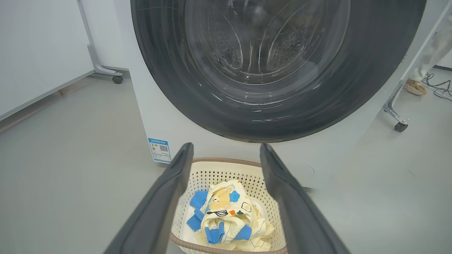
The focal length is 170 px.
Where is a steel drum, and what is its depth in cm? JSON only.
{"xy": [254, 46], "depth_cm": 36.5}
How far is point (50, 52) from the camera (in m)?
0.819
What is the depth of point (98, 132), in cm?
74.0
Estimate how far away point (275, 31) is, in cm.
34.0
